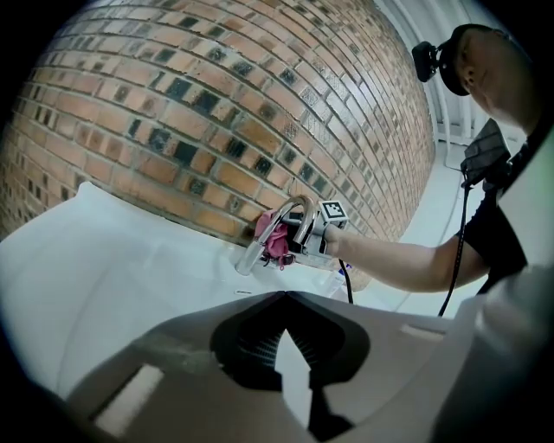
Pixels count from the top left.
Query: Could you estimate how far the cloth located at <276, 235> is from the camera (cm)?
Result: approximately 33.6 cm
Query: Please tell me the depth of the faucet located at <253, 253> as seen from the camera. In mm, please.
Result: approximately 330 mm
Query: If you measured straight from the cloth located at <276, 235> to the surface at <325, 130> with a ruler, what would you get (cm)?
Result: approximately 34.5 cm
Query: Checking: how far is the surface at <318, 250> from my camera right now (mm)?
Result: approximately 293 mm
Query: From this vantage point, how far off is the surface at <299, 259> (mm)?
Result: approximately 521 mm
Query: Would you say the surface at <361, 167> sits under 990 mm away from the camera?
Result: yes
